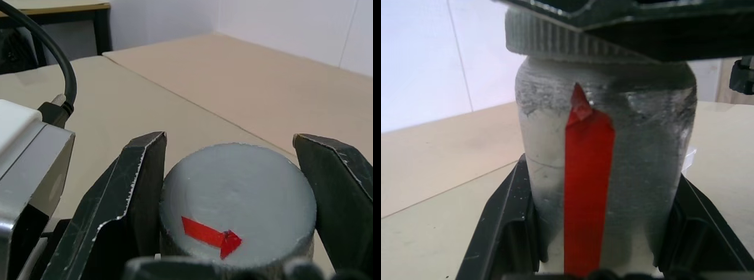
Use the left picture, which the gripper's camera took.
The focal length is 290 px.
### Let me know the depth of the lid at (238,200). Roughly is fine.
0.08 meters

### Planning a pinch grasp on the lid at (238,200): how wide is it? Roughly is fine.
0.04 meters

